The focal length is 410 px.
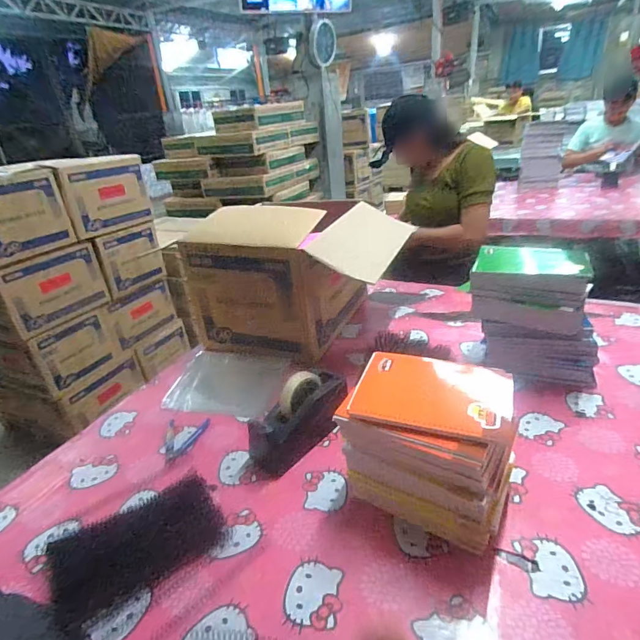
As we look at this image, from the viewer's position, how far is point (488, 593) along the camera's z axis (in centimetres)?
51.4

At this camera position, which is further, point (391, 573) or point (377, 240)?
point (377, 240)

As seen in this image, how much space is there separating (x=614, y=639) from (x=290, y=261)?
75.7 cm

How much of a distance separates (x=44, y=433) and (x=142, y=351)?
779 millimetres

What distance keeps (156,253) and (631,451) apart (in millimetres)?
2185

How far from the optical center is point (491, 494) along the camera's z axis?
1.650 feet

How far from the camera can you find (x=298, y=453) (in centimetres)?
73.6

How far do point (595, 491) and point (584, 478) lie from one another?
0.085ft

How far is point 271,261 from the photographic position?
0.94 metres

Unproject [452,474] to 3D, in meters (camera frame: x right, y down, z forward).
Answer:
(0.163, 0.190, 0.506)

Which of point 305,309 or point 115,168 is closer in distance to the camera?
point 305,309

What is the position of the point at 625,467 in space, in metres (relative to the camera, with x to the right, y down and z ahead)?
(0.495, 0.239, 0.667)

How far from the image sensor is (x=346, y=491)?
0.67 meters

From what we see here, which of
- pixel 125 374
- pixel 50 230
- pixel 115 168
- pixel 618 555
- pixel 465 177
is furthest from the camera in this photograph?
pixel 125 374

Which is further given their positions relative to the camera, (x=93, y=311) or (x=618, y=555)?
(x=93, y=311)

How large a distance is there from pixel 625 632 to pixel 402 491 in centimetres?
28.0

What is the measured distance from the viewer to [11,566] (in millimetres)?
612

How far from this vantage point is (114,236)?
2.03m

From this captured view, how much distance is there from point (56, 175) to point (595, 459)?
6.844 ft

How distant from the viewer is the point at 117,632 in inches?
20.43

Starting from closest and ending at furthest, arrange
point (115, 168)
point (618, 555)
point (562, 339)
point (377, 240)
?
point (618, 555)
point (562, 339)
point (377, 240)
point (115, 168)

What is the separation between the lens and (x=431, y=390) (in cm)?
58.1

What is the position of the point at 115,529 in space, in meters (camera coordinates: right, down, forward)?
(-0.317, 0.325, 0.639)
